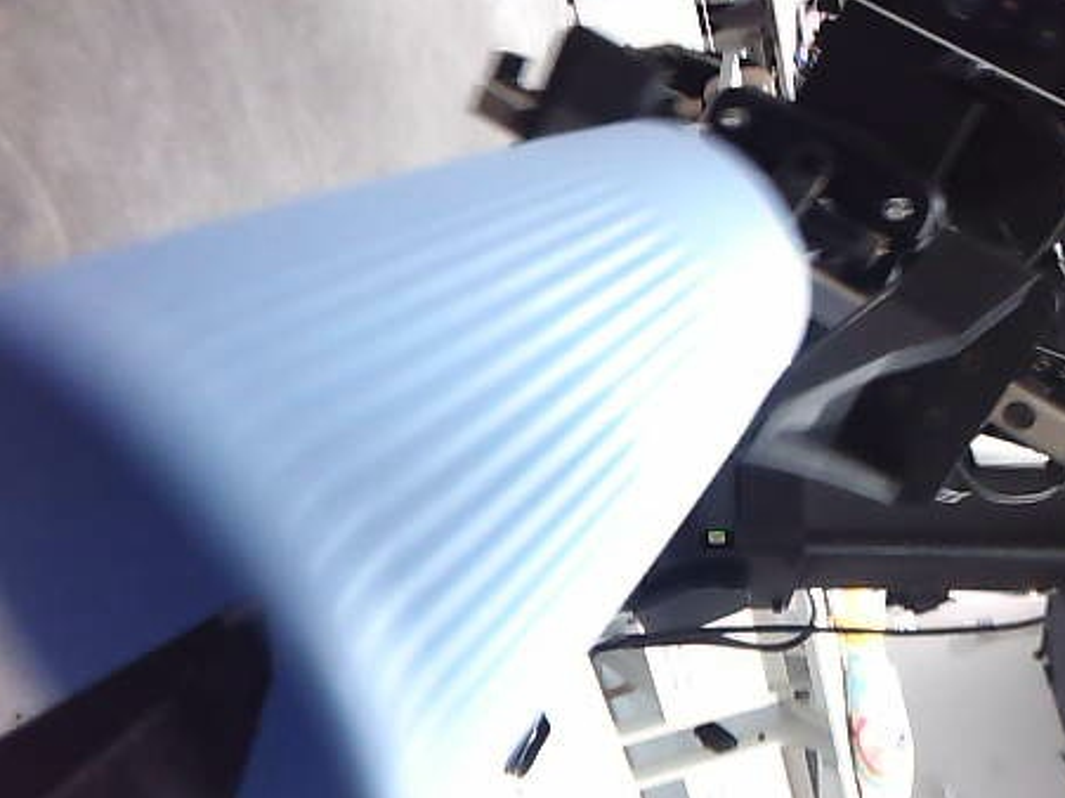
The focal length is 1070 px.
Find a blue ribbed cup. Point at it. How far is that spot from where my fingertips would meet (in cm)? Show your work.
Where the fingertips would meet: pixel (666, 627), depth ≈ 12.3 cm
Blue ribbed cup: pixel (412, 414), depth ≈ 11.5 cm
Forward = object depth - fingertip depth = 11.5 - 12.3 = -0.8 cm
Right of the fingertips ≈ -2.7 cm
Down from the fingertips ≈ -2.5 cm
Total distance = √(forward² + right² + down²) = √((-0.8)² + (-2.7)² + (-2.5)²) = 3.8 cm
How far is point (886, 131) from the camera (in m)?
0.267
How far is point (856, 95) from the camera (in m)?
0.267
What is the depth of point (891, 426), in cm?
26.5
